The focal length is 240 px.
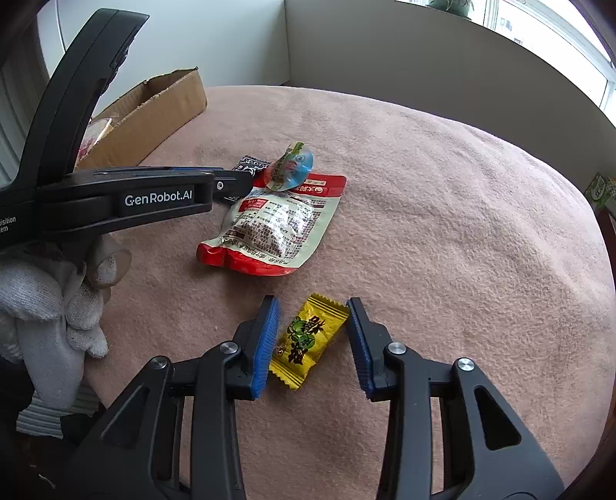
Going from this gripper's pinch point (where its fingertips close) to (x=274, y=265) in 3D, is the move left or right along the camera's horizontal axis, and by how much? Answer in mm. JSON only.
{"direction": "left", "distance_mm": 20}

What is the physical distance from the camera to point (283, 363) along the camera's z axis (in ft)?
0.341

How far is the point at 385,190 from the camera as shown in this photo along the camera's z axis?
0.168m

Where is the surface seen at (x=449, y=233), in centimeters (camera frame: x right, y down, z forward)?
(9.8, -0.7, 14.5)

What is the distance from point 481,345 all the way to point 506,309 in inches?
1.29

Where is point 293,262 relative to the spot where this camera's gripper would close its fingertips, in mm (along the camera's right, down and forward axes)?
(-10, -26, 1)

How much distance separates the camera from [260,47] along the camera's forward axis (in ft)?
1.577

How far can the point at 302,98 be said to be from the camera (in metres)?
0.265

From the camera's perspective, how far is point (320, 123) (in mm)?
224

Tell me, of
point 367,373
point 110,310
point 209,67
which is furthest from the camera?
point 209,67

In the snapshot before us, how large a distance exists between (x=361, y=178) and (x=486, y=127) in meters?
0.614

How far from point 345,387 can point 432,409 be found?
4.9 centimetres

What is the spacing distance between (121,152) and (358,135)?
0.254m

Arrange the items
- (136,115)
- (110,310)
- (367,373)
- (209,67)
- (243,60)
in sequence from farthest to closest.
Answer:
(243,60) > (209,67) > (136,115) > (110,310) > (367,373)

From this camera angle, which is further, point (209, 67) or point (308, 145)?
point (209, 67)

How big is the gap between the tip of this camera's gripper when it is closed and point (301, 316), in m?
0.016

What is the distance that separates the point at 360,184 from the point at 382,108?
146 millimetres

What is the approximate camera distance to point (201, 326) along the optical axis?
12.0cm

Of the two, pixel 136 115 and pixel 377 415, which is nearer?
pixel 377 415

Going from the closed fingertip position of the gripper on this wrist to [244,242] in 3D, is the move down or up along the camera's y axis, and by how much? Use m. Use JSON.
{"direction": "up", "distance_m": 0.037}

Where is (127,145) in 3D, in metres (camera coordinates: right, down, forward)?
(-0.200, -0.109, 0.188)

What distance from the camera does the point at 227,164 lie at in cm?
19.9

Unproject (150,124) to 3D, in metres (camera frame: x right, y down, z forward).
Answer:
(-0.183, -0.138, 0.203)

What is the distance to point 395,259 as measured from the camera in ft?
0.454

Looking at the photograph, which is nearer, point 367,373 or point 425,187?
point 367,373

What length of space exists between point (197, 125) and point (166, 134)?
0.135ft

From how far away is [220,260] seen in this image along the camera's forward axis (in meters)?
0.134
